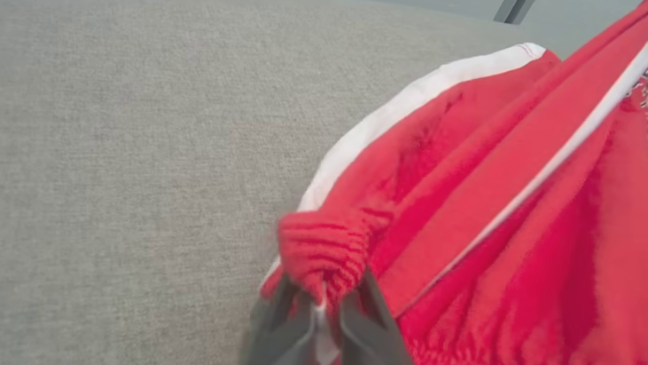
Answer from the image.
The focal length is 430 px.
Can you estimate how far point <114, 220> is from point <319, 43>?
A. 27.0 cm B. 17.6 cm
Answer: B. 17.6 cm
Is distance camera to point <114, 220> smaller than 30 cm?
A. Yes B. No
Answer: A. Yes
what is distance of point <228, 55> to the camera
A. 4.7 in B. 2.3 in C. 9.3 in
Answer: C. 9.3 in
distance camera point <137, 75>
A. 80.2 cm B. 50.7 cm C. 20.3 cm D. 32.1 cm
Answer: C. 20.3 cm
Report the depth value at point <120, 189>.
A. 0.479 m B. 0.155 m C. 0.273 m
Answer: B. 0.155 m
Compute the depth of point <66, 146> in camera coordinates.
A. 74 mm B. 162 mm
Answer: B. 162 mm
